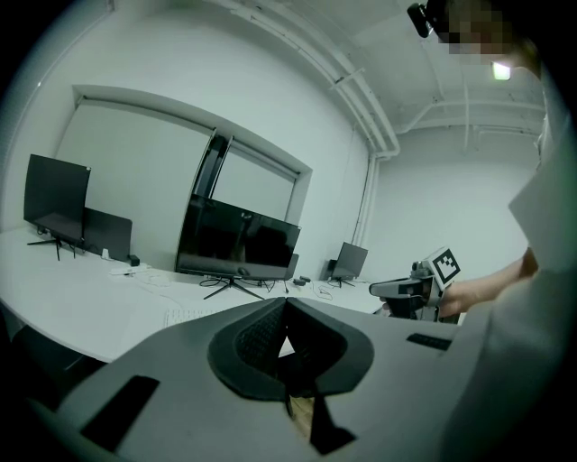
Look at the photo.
Input: Give me the range from the camera to the spot at column 319, row 238.
1. 0.53 m
2. 1.33 m
3. 0.84 m
Output: 2. 1.33 m
Input: Determine whether the spot at column 242, row 254 is positioned farther from the camera than the spot at column 366, row 189.
1. No
2. Yes
Output: 1. No
Input: Checking: how far is the spot at column 253, row 219 from my camera right now?
1. 0.44 m
2. 0.97 m
3. 0.65 m
Output: 3. 0.65 m
